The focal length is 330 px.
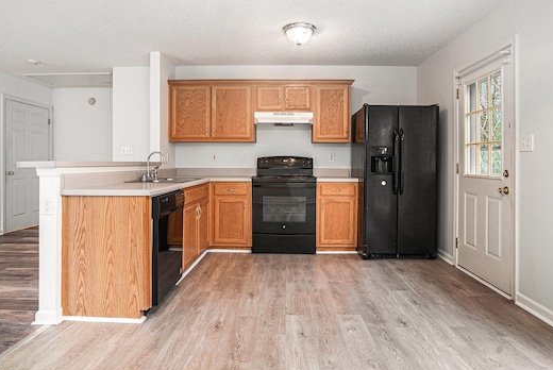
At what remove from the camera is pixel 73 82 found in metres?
5.59

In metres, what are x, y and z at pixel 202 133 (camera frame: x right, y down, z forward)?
(-0.98, -0.69, 4.41)

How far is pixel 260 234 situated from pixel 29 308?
2.25m

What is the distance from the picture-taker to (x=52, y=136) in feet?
19.6

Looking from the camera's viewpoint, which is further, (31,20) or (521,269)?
(31,20)

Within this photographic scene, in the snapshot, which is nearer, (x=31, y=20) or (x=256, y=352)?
(x=256, y=352)

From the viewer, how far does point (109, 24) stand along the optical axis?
10.7ft

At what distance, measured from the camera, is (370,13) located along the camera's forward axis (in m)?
2.88

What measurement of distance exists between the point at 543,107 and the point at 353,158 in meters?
2.27

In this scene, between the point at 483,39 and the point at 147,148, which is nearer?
the point at 483,39

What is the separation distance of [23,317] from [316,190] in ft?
9.48

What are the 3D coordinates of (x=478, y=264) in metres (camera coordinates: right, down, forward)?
(1.89, 0.74, 3.10)

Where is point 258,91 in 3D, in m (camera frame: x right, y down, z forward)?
(-0.23, -1.22, 4.30)

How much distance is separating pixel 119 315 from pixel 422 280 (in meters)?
2.55

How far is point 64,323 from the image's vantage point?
2322 mm

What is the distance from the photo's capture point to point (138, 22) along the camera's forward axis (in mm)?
3187

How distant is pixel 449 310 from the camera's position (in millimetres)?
2453

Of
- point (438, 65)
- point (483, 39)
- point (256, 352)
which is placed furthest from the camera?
point (438, 65)

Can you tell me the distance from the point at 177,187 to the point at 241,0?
1.65 m

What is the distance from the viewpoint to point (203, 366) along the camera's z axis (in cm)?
183

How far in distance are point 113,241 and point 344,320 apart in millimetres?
1669

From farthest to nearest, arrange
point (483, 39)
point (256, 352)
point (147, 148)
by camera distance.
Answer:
point (147, 148), point (483, 39), point (256, 352)

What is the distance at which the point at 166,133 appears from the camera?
4370 millimetres
